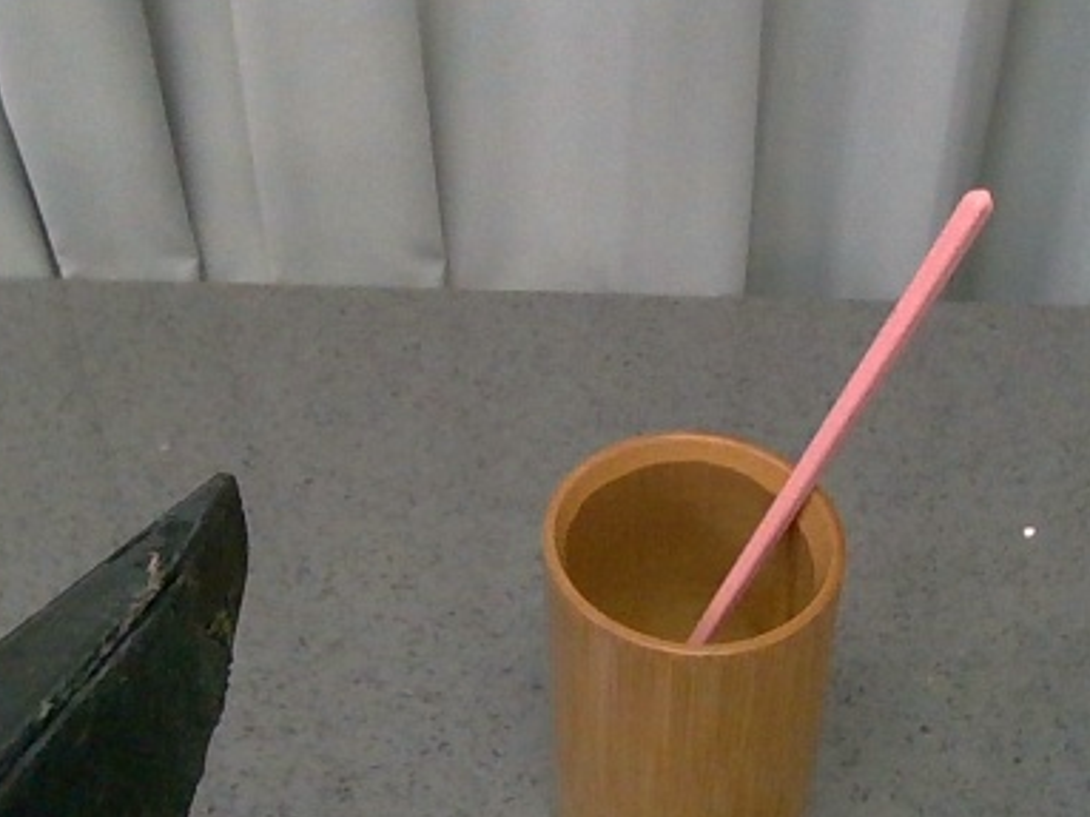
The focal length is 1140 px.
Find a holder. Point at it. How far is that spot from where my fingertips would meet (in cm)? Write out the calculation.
Where the fingertips would meet: at (684, 505), depth ~ 10.0 cm
Holder: at (681, 781), depth ~ 30.1 cm
Ahead = object depth - fingertip depth = 30.1 - 10.0 = 20.1 cm
Right of the fingertips ~ 1.5 cm
Down from the fingertips ~ 11.9 cm
Distance = sqrt(ahead**2 + right**2 + down**2) = sqrt(20.1**2 + 1.5**2 + 11.9**2) = 23.4 cm
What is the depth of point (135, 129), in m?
0.60
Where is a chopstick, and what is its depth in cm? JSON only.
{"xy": [852, 391], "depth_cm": 30.5}
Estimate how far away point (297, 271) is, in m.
0.64
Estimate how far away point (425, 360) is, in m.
0.58
